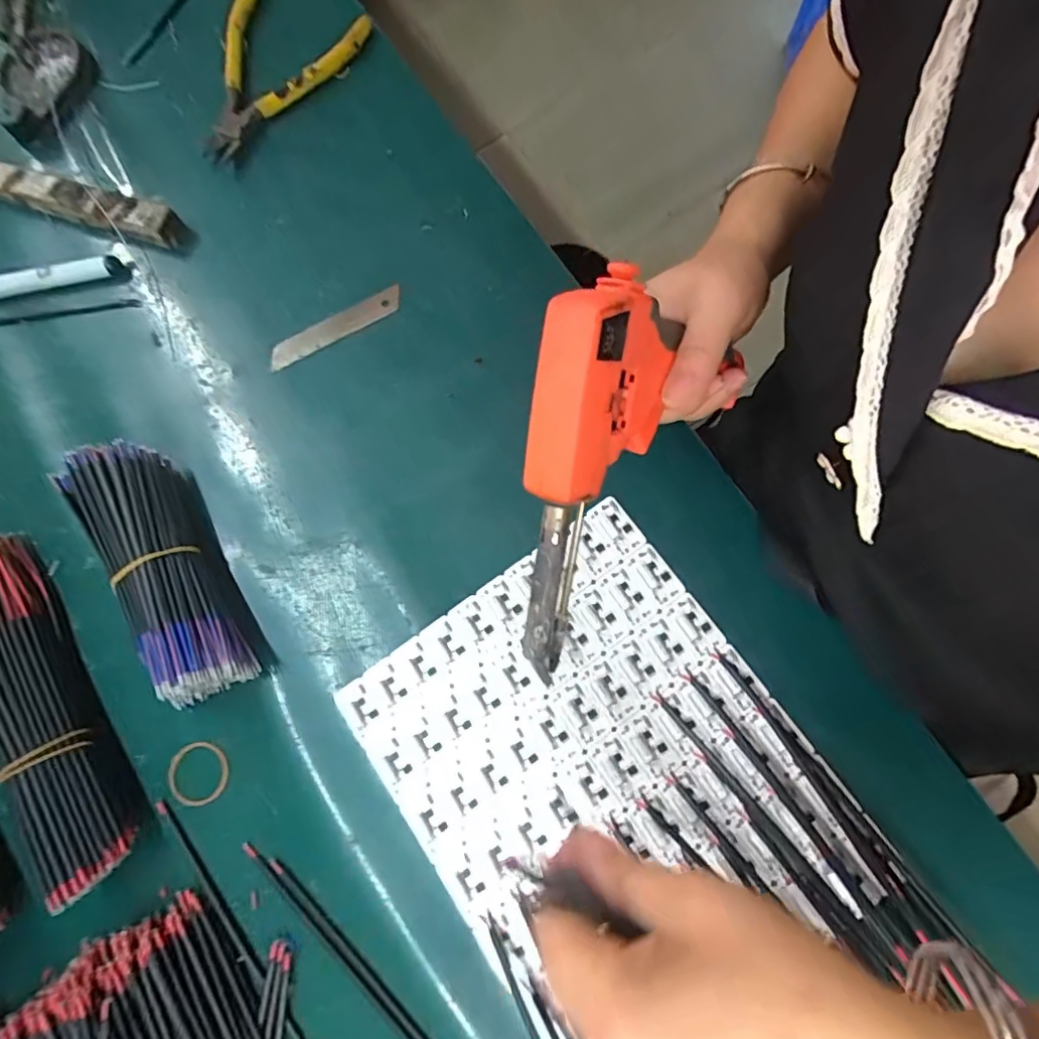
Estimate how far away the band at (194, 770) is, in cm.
32.1
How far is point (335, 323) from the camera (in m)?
0.380
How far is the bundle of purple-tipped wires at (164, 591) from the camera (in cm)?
32.1
